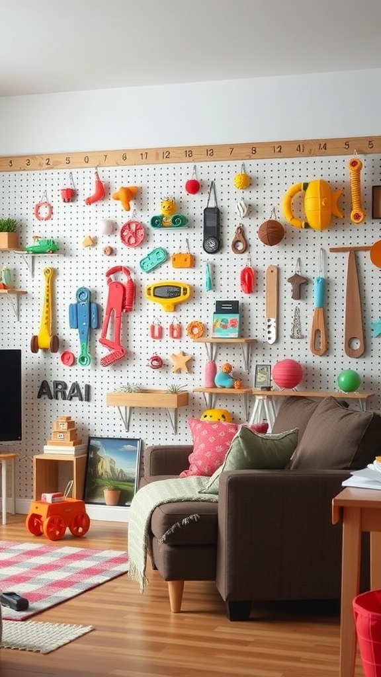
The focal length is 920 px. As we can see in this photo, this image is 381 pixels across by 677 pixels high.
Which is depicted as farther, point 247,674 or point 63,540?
point 63,540

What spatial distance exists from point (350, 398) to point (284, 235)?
44.0 inches

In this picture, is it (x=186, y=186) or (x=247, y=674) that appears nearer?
(x=247, y=674)

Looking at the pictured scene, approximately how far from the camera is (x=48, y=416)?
642cm

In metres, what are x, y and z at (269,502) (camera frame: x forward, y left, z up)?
(3.93, -0.34, -0.70)

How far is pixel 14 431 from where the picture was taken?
6227mm

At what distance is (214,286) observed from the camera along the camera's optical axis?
19.6 feet

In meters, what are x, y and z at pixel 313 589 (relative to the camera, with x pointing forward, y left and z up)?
(3.96, -0.53, -1.08)

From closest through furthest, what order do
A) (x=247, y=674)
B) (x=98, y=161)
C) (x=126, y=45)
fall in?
(x=247, y=674), (x=126, y=45), (x=98, y=161)

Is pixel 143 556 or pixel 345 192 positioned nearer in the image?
pixel 143 556

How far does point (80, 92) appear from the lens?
624cm

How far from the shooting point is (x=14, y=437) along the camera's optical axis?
6227 mm

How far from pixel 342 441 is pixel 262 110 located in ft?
8.41

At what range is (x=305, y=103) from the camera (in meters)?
5.75

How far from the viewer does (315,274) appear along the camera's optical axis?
577cm

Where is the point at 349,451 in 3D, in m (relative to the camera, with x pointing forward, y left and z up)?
(4.10, -0.71, -0.50)

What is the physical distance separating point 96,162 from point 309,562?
3355 mm

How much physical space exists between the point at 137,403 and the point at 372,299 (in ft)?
5.29

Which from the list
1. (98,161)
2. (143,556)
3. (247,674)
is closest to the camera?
(247,674)

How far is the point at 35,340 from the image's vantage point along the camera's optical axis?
20.9 ft

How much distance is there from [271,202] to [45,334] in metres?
1.80

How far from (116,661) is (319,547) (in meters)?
1.04

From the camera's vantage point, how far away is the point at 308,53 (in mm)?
5324
